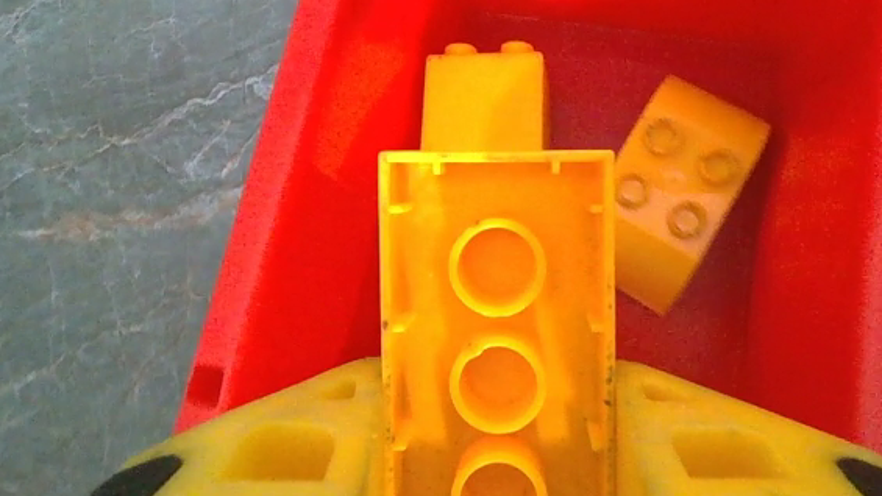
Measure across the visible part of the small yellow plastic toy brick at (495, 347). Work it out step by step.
Real span ≈ 3.0 cm
Endpoints: (382, 348), (612, 346)
Span in pixels = √((612 − 382)² + (348 − 346)²) = 230 px
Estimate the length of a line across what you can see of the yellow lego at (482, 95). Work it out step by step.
Real span ≈ 3.1 cm
Endpoints: (425, 95), (545, 95)
Span in pixels = 545 − 425 = 120 px
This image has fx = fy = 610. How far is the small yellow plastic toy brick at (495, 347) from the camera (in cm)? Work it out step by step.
Distance from the camera = focal length × real span / span in pixels = 610 × 3.0 / 230 = 8.0 cm
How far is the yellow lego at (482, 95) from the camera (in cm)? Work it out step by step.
Distance from the camera = focal length × real span / span in pixels = 610 × 3.1 / 120 = 15.8 cm
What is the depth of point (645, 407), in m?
0.075
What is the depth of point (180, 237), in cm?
20.4
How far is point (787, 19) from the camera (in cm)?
16.1
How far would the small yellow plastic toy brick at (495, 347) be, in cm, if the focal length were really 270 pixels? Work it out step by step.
Distance from the camera = focal length × real span / span in pixels = 270 × 3.0 / 230 = 3.5 cm
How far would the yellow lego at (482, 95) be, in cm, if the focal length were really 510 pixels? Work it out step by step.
Distance from the camera = focal length × real span / span in pixels = 510 × 3.1 / 120 = 13.2 cm
